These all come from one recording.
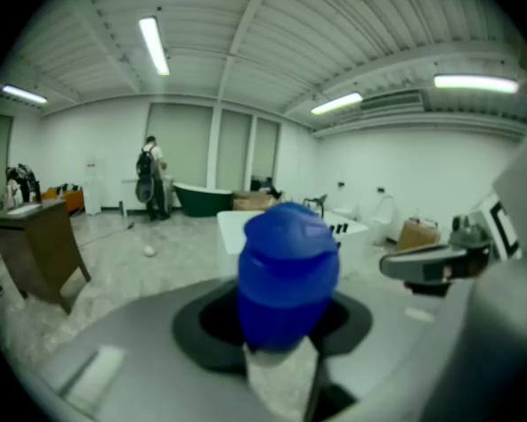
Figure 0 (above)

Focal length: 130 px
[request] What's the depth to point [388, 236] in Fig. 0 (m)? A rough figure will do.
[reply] 2.3 metres.
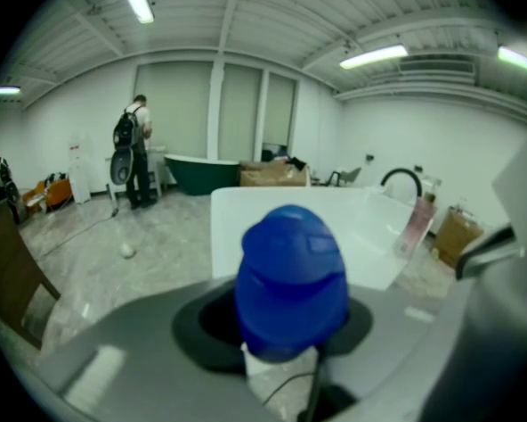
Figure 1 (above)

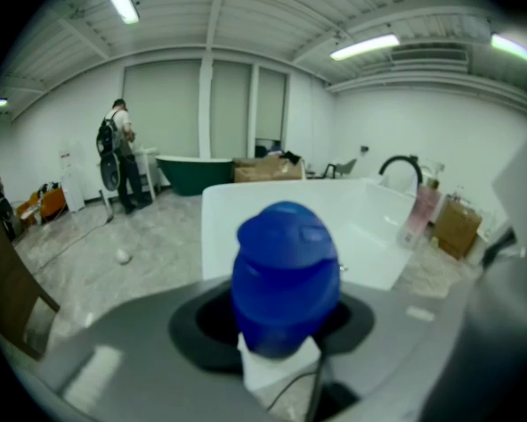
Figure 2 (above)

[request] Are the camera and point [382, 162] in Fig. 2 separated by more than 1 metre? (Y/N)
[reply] Y
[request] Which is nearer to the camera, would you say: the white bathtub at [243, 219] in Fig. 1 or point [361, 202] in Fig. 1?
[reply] The white bathtub at [243, 219] in Fig. 1 is nearer the lens.
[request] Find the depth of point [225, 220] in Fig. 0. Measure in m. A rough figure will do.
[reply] The depth is 1.1 metres.
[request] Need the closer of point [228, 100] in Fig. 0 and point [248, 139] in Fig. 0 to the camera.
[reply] That would be point [228, 100] in Fig. 0.
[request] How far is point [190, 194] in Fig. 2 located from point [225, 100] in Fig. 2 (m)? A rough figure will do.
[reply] Best guess: 2.0 metres.
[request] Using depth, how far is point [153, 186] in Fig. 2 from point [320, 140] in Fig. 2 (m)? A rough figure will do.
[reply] My estimate is 4.0 metres.
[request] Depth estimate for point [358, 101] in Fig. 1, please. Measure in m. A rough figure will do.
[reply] 2.4 metres from the camera.
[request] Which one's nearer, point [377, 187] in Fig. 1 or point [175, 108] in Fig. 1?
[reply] Point [175, 108] in Fig. 1 is closer.
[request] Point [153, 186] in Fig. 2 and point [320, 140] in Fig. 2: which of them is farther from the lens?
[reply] point [320, 140] in Fig. 2
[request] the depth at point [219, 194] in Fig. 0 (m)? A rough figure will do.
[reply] Maybe 2.7 metres.
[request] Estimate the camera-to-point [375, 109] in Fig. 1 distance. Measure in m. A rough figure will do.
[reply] 2.1 metres from the camera.
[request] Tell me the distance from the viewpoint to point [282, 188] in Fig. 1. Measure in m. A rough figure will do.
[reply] About 0.8 metres.
